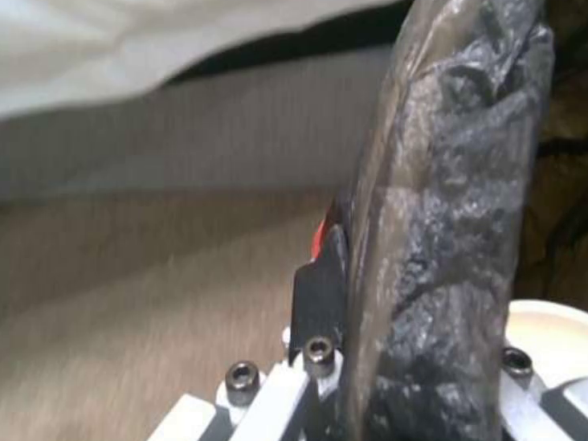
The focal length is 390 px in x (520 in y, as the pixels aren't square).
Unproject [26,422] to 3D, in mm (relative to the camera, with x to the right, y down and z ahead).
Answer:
(-283, 161, 418)

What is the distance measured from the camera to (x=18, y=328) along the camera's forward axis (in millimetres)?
463

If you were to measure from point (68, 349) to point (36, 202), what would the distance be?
0.566 ft

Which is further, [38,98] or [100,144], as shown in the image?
[100,144]

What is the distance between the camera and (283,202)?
1.910ft

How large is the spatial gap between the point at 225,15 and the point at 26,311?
1.207 ft

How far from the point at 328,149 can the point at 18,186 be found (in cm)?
40.1

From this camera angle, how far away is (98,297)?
0.490 m

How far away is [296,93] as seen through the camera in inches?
18.81

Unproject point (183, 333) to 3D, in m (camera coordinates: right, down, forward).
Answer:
(-0.134, 0.104, 0.478)

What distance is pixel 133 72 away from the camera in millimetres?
313

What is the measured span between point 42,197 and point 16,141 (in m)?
0.081

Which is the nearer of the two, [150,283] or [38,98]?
[38,98]

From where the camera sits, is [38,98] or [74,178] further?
[74,178]

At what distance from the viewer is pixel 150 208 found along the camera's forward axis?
1.817 ft

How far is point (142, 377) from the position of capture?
451 mm

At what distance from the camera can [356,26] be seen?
0.429m

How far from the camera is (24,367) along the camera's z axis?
0.445 metres

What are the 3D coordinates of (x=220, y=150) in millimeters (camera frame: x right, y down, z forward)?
(-96, -69, 525)

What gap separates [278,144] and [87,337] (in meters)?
0.291

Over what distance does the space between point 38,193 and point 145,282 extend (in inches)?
6.66
